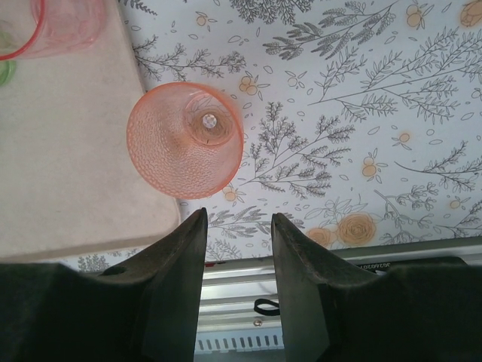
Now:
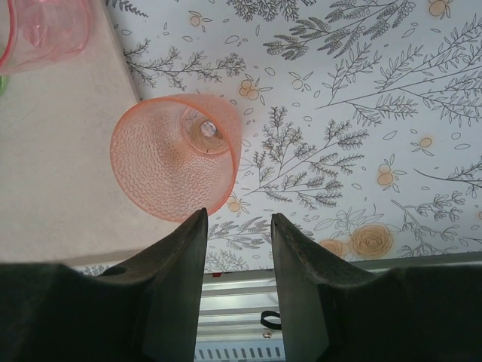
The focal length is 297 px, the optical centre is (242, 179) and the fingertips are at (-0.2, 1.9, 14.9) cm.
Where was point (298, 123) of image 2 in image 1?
[292, 117]
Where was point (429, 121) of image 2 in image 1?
[407, 119]
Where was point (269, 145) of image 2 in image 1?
[265, 137]
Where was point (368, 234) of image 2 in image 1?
[353, 223]
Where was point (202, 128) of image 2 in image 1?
[203, 120]
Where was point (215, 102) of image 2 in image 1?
[218, 95]
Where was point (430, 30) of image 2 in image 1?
[408, 38]
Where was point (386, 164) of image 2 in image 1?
[370, 156]
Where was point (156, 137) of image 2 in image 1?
[164, 124]
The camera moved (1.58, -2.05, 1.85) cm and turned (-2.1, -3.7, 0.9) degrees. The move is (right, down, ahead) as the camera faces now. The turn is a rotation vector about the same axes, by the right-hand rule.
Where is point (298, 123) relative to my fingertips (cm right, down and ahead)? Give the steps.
In image 1: (292, 117)
Lens distortion: small
Without the rotation = (292, 117) rotated by (2.1, 3.7, -0.9) degrees = (311, 104)
Disparity in y = 104 − 123 = -19 px
Pixels from centre = 104 − 179 = -75 px
Depth = (focal length × move down − pixels from centre × move ahead) / disparity = (297 × (-2.05) − (-75) × 1.85) / (-19) = (-608.85 − (-138.75)) / (-19) = -470.1 / (-19) = 24.7 cm
Right of the camera = (x − centre x) × depth / focal length = (298 − 242) × 24.7 / 297 = 4.7 cm
Down from the camera = (y − centre y) × depth / focal length = (123 − 179) × 24.7 / 297 = -4.7 cm
Offset = (right, down, depth) − fingertips = (4.7, -4.7, 24.7) − (-0.2, 1.9, 14.9) = (4.9, -6.6, 9.8) cm
Would closing now pinch that exact spot? no
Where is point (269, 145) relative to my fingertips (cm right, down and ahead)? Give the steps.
In image 1: (265, 137)
Lens distortion: small
Without the rotation = (265, 137) rotated by (2.1, 3.7, -0.9) degrees = (284, 125)
Disparity in y = 125 − 145 = -20 px
Pixels from centre = 125 − 179 = -54 px
Depth = (focal length × move down − pixels from centre × move ahead) / disparity = (297 × (-2.05) − (-54) × 1.85) / (-20) = (-608.85 − (-99.9)) / (-20) = -508.95 / (-20) = 25.4 cm
Right of the camera = (x − centre x) × depth / focal length = (269 − 242) × 25.4 / 297 = 2.3 cm
Down from the camera = (y − centre y) × depth / focal length = (145 − 179) × 25.4 / 297 = -2.9 cm
Offset = (right, down, depth) − fingertips = (2.3, -2.9, 25.4) − (-0.2, 1.9, 14.9) = (2.5, -4.8, 10.5) cm
Would closing now pinch that exact spot? no
